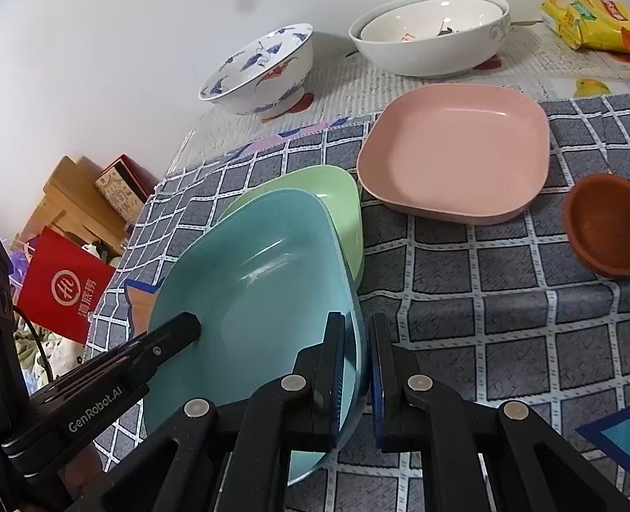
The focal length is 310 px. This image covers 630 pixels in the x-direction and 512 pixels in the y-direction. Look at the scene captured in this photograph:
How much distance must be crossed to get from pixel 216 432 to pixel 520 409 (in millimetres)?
75

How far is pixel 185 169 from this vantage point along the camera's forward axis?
42.9cm

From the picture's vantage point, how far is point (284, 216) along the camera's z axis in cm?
16.4

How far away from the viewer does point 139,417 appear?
0.240 metres

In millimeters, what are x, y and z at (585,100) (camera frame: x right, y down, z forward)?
(246, -146, 180)

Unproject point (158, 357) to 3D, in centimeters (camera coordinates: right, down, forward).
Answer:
(-8.4, 5.4, 14.5)

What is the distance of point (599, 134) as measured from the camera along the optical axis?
163mm

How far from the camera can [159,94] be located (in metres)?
0.521

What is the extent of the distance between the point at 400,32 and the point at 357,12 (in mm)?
82

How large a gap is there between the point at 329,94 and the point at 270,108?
81mm

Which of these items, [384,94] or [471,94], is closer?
[471,94]

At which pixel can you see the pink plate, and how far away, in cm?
(456, 152), 21.9 cm

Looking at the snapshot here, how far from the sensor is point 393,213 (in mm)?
219

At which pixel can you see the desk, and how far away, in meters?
(502, 329), 0.146 meters

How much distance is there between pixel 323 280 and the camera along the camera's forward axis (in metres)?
0.149

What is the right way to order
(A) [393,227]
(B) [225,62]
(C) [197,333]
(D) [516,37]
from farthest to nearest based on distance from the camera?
(B) [225,62], (D) [516,37], (A) [393,227], (C) [197,333]

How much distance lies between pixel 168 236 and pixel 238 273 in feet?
0.634

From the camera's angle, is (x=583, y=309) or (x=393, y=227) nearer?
(x=583, y=309)

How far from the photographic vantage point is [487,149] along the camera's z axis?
0.679 ft
